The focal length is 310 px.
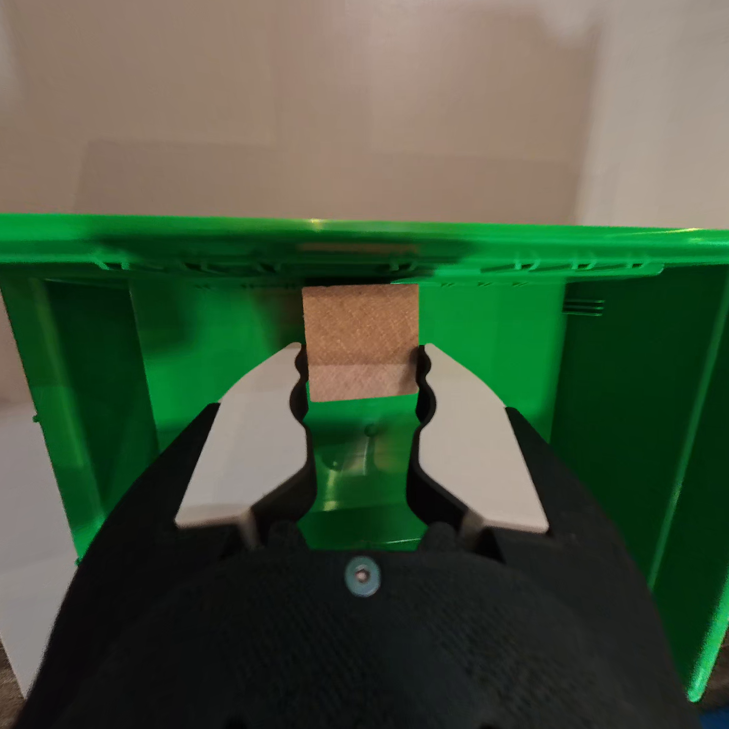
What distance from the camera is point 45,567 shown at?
19.5 centimetres

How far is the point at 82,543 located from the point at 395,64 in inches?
11.04

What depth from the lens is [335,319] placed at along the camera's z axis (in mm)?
129

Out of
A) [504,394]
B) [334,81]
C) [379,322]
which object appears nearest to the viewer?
[379,322]

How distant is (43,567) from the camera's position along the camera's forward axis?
19.5cm

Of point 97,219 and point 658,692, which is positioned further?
point 97,219

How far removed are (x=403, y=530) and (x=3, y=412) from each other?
25.5 centimetres

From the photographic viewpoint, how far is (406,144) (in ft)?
0.548

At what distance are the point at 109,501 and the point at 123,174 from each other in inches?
6.33

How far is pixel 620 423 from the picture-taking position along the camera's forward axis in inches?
6.81

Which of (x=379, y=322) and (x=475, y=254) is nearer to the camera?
(x=475, y=254)

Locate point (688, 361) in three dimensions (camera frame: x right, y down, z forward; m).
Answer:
(0.149, -0.001, 0.140)

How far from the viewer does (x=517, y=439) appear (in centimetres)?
8.3

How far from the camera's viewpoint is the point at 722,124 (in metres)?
0.187

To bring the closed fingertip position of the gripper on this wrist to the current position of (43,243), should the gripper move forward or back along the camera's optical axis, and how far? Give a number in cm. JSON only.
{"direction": "back", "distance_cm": 7.2}

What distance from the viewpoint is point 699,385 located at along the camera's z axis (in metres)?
0.137

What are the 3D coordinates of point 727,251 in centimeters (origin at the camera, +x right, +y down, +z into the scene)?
(12.0, -3.8, 10.1)

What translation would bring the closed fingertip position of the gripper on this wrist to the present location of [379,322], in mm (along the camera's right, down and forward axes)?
(7, -11, -14)

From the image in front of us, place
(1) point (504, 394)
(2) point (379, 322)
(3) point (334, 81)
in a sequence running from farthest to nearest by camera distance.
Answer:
(1) point (504, 394), (3) point (334, 81), (2) point (379, 322)

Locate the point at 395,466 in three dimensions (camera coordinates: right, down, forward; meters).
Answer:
(0.021, 0.071, 0.212)

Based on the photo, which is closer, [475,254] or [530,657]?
[530,657]

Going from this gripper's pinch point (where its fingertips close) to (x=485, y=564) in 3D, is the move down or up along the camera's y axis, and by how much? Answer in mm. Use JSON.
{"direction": "down", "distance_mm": 41}

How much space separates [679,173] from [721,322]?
0.421ft

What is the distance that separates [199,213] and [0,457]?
18.2 cm

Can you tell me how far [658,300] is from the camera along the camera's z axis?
151 millimetres

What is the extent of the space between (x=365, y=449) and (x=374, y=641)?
0.537ft

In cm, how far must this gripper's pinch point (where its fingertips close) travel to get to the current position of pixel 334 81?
13.8
